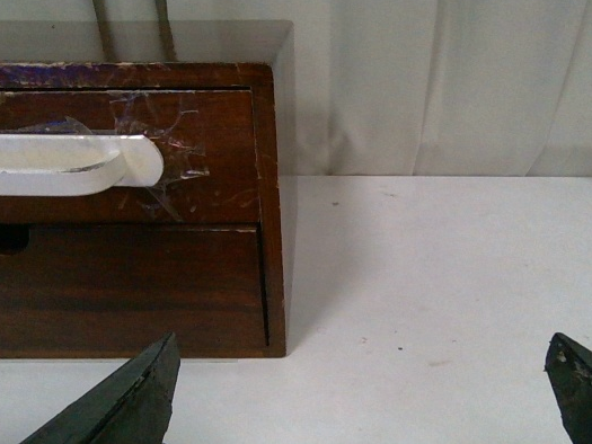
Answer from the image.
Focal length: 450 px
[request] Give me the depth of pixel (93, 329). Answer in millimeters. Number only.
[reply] 321
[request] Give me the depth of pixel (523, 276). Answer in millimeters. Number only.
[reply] 429
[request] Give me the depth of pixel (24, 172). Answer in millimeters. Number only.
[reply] 229
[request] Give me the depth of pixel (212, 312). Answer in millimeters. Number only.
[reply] 310
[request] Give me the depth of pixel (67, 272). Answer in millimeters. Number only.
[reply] 297
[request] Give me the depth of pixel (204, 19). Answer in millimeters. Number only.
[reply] 524
